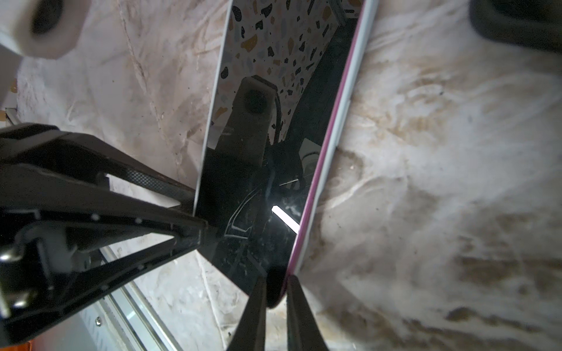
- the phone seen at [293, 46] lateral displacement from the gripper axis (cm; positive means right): +0.9
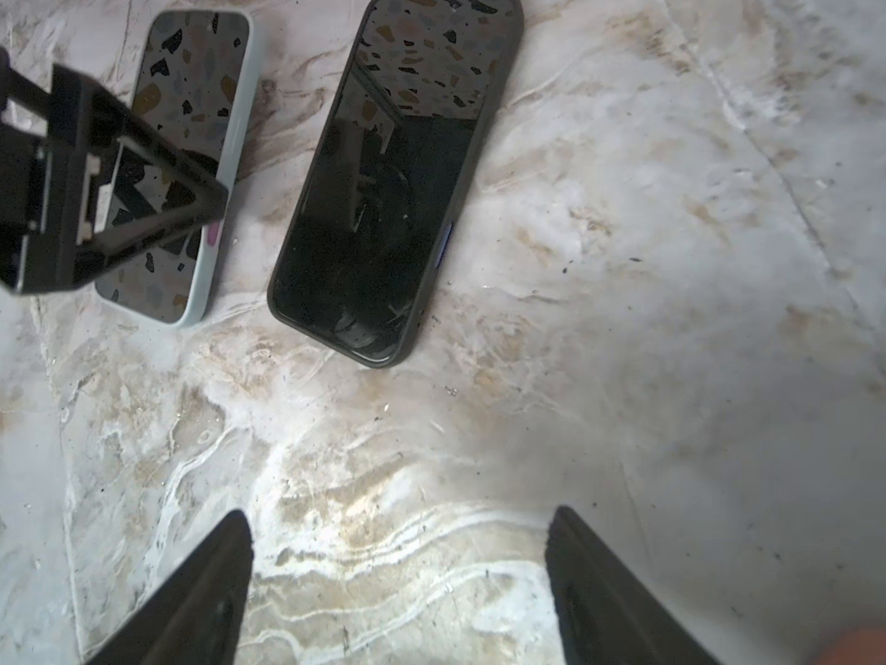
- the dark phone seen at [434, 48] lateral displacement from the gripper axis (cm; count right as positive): +1.7
